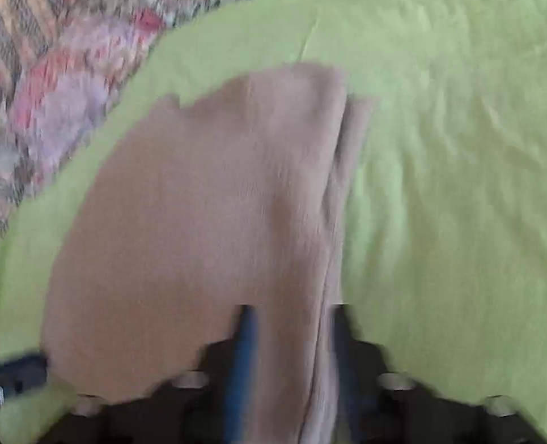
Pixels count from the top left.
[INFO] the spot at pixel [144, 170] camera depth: 24.3 cm
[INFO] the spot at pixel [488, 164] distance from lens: 17.7 cm
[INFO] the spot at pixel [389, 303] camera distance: 15.5 cm
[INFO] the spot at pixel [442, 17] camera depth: 28.7 cm
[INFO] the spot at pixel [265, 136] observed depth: 21.7 cm
